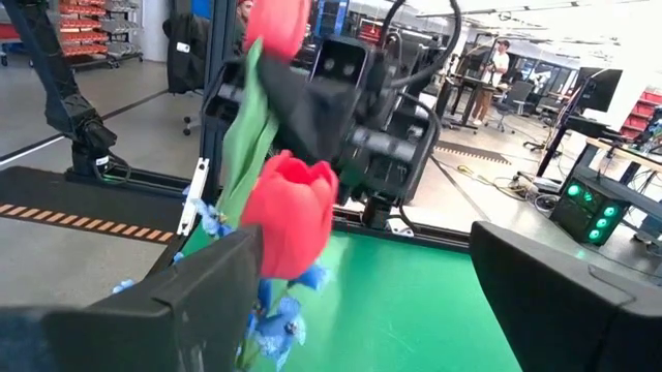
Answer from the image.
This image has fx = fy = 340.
The left/right displacement of the red flower @ [279, 17] relative to the tool tip is 4 cm left.
In camera coordinates, the red flower @ [279, 17] has a depth of 17 cm.
To aim directly at the red flower @ [279, 17], the end effector must shift, in its own camera frame, up.
